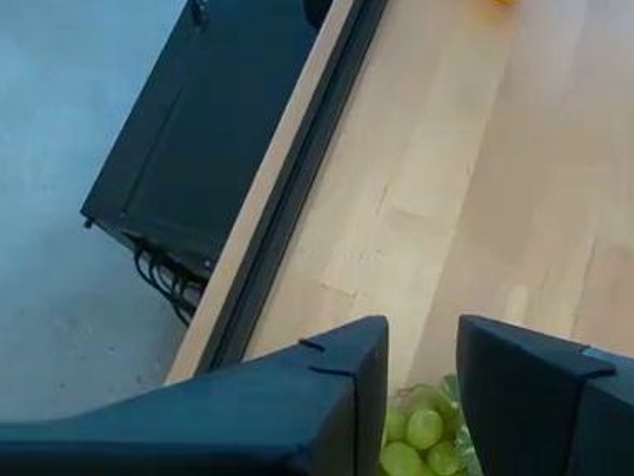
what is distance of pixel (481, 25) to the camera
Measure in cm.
41.2 cm.
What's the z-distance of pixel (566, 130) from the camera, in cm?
38.4 cm.
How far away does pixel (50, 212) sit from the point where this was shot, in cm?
126.2 cm.
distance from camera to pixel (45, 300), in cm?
119.4 cm.
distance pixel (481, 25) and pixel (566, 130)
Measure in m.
0.107 m.
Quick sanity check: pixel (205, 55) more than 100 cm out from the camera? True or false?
False.
